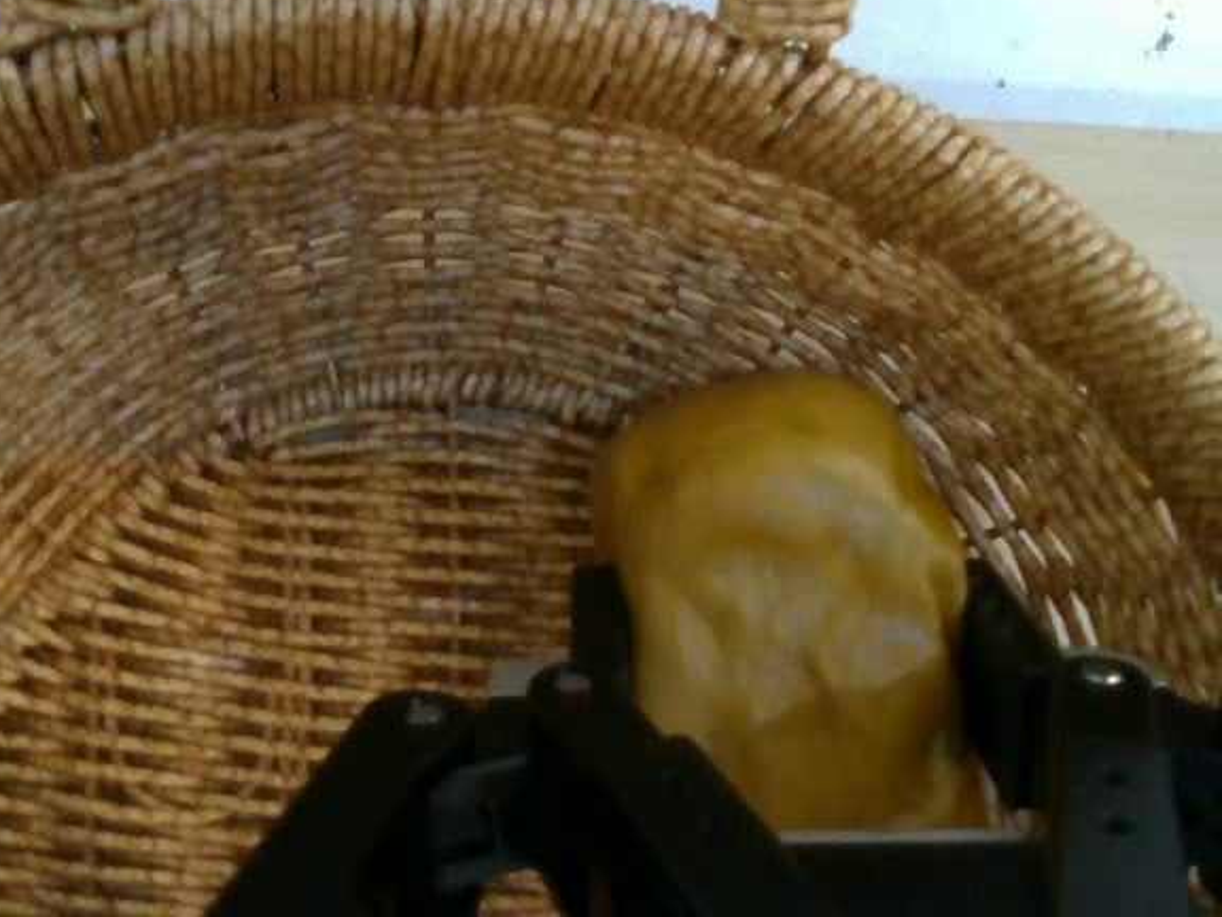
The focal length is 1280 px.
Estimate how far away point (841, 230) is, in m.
0.196
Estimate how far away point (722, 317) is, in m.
0.223
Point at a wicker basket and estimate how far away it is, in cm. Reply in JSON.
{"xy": [289, 321], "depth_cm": 22.3}
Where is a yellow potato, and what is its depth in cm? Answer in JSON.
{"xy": [788, 586], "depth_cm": 16.2}
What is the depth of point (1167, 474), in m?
0.185
